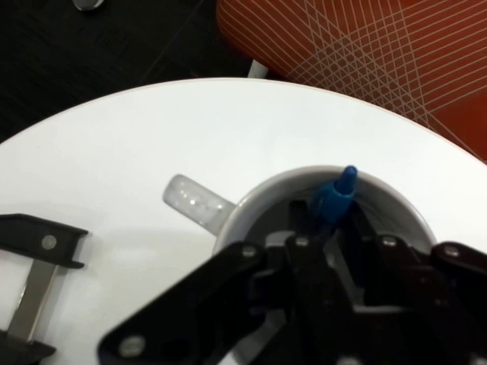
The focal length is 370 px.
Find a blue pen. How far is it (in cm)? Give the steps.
Location: (332, 201)
Edge pixels: (325, 183), (349, 206)
Apparent span = sqrt((349 - 325)**2 + (206 - 183)**2) = 33 px
Actual span ~ 1.3 cm
Depth = focal length * actual span / apparent span = 370 * 1.3 / 33 = 14.6 cm
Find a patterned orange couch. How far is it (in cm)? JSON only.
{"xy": [462, 64], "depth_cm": 58.4}
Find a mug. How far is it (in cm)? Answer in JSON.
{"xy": [242, 214], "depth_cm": 14.4}
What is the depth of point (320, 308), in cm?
8.8
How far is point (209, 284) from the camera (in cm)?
10.3
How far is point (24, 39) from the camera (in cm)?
110.7
